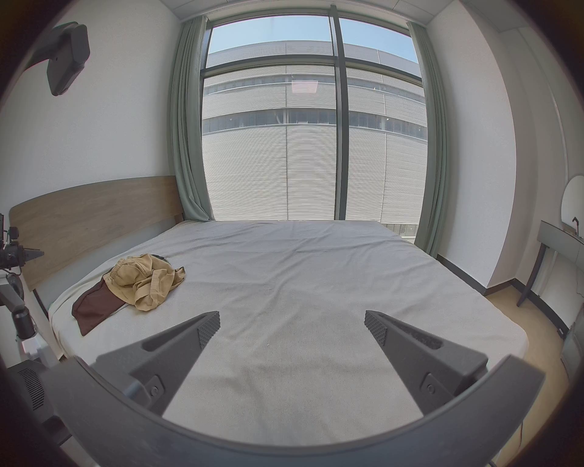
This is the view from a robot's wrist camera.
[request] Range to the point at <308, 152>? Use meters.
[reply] ~1.41 m
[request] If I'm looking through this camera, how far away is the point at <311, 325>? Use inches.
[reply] ~15 in
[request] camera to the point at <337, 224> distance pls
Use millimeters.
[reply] ~1311 mm
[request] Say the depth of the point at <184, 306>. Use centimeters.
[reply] ~43 cm
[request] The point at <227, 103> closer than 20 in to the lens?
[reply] no
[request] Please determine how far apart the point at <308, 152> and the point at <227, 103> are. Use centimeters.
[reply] ~96 cm
